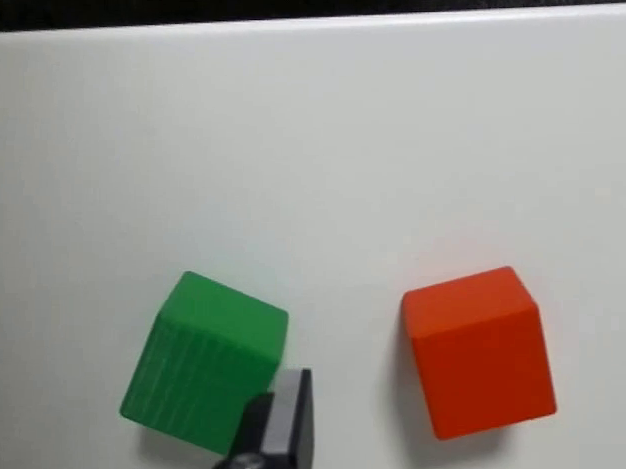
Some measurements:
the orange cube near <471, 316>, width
1.9 in
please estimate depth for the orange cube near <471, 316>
10.2 in
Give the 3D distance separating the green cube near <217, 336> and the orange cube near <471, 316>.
3.8 in
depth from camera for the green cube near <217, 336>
10.1 in
